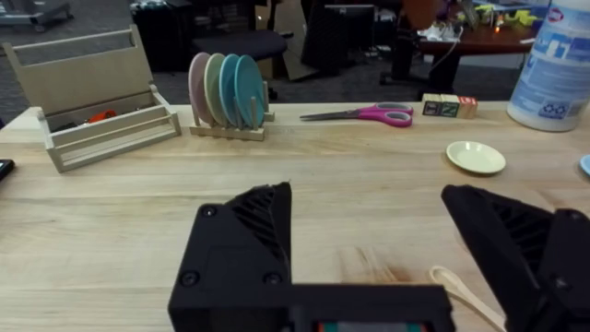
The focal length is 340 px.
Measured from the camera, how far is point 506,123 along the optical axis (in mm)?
594

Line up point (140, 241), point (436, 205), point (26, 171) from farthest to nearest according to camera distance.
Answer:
point (26, 171) → point (436, 205) → point (140, 241)

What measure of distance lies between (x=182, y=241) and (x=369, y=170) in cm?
27.1

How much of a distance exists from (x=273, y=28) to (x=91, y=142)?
98.25 inches

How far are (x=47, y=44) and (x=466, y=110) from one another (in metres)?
0.690

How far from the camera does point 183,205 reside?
43.0 centimetres

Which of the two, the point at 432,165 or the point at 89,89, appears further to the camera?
the point at 89,89

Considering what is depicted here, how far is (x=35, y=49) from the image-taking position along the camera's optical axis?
0.495m

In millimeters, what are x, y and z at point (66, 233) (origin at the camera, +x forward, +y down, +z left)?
(392, 75, 264)

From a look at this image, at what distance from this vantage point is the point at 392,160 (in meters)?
0.506

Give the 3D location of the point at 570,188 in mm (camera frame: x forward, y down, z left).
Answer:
(451, 26, -373)

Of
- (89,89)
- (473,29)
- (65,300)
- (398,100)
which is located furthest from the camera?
(398,100)

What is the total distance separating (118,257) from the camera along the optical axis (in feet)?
1.193

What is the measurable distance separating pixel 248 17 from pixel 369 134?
2202 mm

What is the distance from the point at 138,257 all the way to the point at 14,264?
5.13 inches

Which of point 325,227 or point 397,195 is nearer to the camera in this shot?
point 325,227

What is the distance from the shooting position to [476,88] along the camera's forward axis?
2768mm

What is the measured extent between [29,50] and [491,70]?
351.9 centimetres

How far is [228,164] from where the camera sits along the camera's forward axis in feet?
1.642

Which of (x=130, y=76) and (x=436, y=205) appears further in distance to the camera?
(x=130, y=76)

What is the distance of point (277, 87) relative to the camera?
2.844m

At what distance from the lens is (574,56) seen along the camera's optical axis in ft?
1.627

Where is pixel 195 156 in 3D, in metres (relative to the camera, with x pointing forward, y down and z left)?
(0.519, -0.020, 0.149)
